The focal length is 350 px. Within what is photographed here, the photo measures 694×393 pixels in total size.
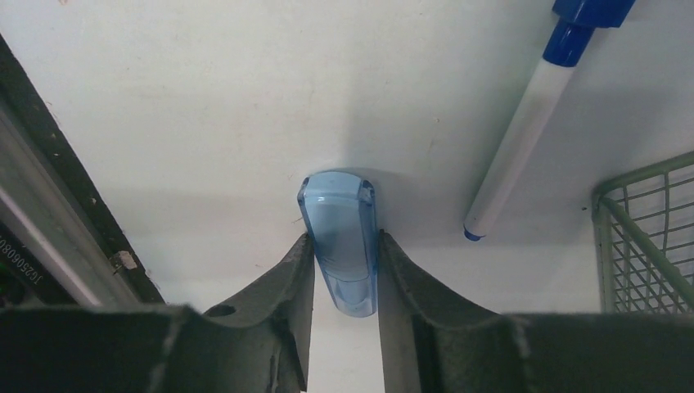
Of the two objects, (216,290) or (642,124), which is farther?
(216,290)

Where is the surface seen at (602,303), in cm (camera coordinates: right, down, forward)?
(13.0, 5.5, 17.9)

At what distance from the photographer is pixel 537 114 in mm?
101

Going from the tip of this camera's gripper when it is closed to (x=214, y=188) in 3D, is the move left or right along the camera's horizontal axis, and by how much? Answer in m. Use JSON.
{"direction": "left", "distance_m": 0.049}

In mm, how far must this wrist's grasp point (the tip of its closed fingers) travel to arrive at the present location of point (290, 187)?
34

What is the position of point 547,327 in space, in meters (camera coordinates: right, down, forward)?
(0.019, 0.012, 0.033)

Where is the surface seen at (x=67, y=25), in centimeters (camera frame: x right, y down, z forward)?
(-7.6, -4.6, 9.3)

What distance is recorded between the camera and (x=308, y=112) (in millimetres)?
110

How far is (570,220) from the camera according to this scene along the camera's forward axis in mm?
142

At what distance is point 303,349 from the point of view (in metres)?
0.09

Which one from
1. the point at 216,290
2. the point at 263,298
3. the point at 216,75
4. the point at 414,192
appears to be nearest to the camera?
the point at 263,298

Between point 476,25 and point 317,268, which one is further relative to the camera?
point 317,268

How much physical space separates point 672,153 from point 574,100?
0.151ft

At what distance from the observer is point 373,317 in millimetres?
195

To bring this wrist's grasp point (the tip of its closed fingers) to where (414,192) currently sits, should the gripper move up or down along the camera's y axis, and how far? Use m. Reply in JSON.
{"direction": "up", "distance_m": 0.018}

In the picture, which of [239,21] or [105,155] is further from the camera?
[105,155]

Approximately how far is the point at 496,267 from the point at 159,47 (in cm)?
15.6

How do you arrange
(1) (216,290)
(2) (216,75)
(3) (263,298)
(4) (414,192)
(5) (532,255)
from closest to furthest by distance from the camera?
1. (3) (263,298)
2. (2) (216,75)
3. (4) (414,192)
4. (5) (532,255)
5. (1) (216,290)

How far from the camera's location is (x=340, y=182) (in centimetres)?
12.1

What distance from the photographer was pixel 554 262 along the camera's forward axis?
0.525ft

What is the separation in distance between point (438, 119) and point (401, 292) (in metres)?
0.06

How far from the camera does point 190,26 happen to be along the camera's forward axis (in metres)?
0.09

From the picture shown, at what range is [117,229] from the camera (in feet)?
0.54

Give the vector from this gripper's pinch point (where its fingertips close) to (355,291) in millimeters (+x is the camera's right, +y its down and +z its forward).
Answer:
(4, 24, 3)

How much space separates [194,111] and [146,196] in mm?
47

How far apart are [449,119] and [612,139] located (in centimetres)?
5.6

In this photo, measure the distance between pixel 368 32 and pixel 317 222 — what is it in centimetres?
6.4
